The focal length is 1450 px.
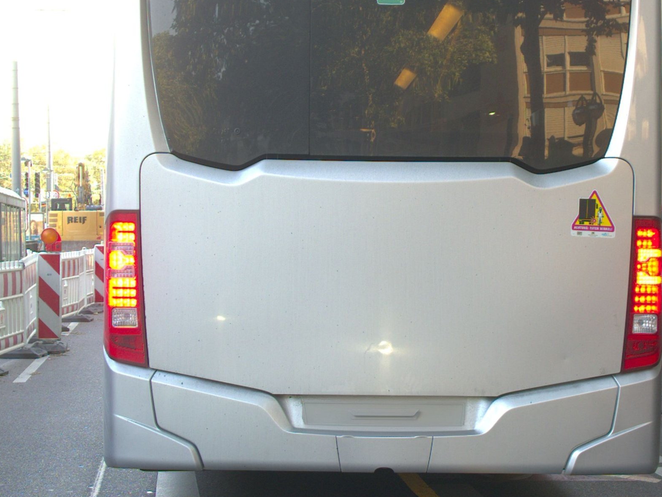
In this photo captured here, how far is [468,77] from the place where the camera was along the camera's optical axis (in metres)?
6.24

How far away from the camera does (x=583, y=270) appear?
6289 millimetres

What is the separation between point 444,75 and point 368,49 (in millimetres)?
341

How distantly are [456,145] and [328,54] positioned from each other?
0.68m

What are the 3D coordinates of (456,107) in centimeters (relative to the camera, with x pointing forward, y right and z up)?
(631, 55, 61)

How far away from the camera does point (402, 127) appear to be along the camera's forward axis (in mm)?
6237

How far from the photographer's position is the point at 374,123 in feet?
20.5

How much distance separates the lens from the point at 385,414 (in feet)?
20.6

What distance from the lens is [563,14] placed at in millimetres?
6285

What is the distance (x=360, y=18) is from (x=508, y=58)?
66cm

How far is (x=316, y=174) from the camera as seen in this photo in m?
6.26

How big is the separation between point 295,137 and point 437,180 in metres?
0.64

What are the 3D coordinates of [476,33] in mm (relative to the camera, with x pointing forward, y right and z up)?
(6275, 630, 926)

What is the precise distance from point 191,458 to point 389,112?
67.4 inches

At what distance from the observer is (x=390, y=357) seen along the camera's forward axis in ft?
20.5

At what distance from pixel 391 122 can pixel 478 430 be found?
4.55ft

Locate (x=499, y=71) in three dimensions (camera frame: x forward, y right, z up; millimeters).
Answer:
(6260, 730, 758)

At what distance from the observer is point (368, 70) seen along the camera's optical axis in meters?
6.23
